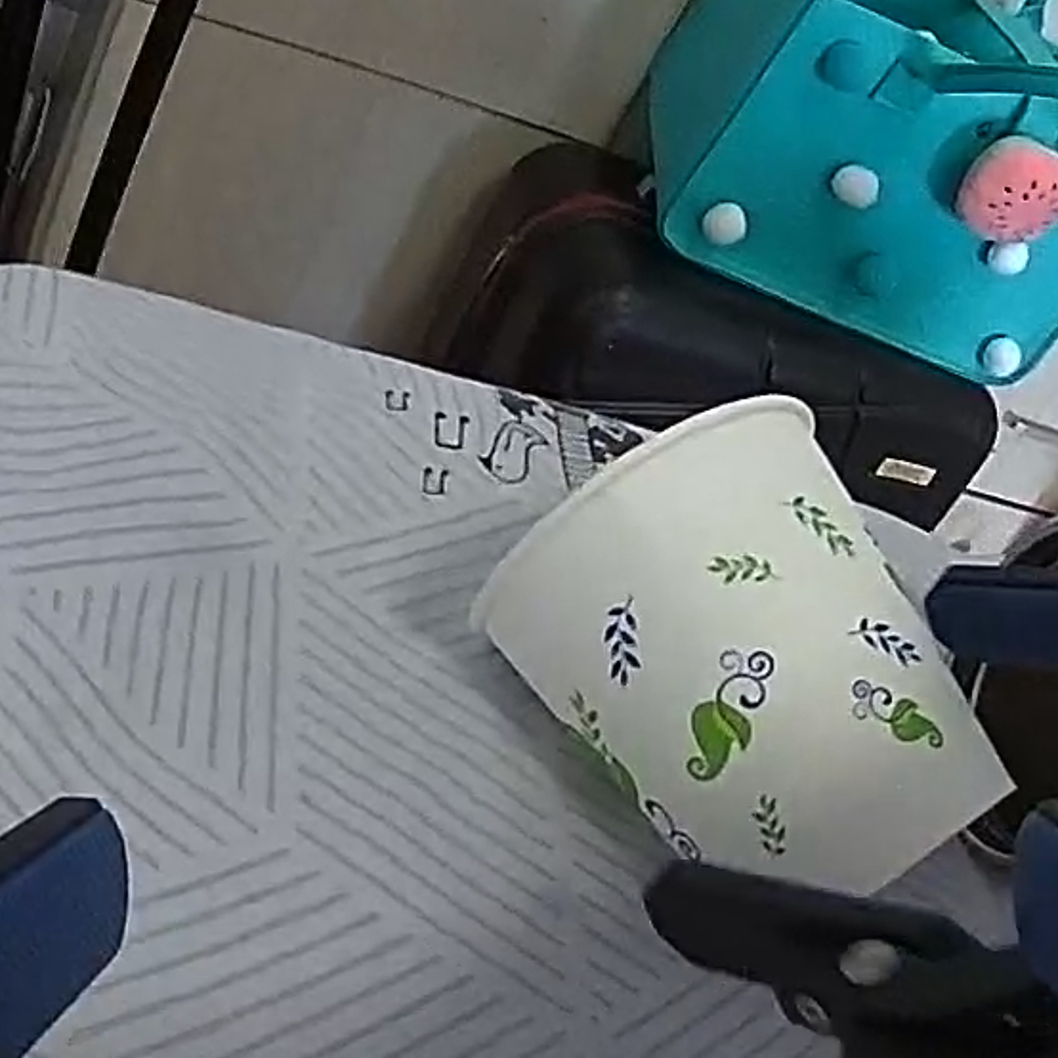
**Question:** Which side of the image, left or right, is farther from the teal handbag?
**Answer:** Left

**Question:** For a loop over y counting down from height-1 in top-left-origin pixel coordinates, which is reached first, the teal handbag or the white paper cup?
**Answer:** The white paper cup

**Question:** Looking at this photo, which side of the teal handbag holds the white paper cup, right or left?
**Answer:** Left

**Question:** Towing the teal handbag and the white paper cup away from the lens together, is the teal handbag the trailing one?
**Answer:** No

**Question:** Which way must the camera pan, left or right, for the white paper cup to arrive at the middle of the frame?
**Answer:** Right

